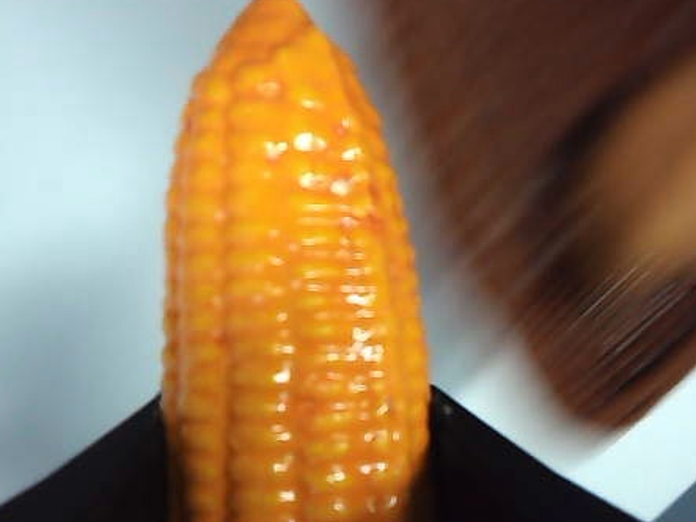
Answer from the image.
### whats closer to the camera the orange corn seen at (291, 329) or the point at (96, 389)
the orange corn seen at (291, 329)

### In this picture, how far from the camera is the point at (575, 452) in cm?
approximately 37.3 centimeters

### Assess if the point at (208, 442) is at a larger distance from the camera than the point at (695, 412). Write 1 for yes and 0 for no.
0

### Tell me the distance from the camera to the point at (269, 279). In cm, please.
approximately 10.2 centimeters

### What's the distance to the point at (236, 291) from the camera position in cm?
approximately 10.3 centimeters

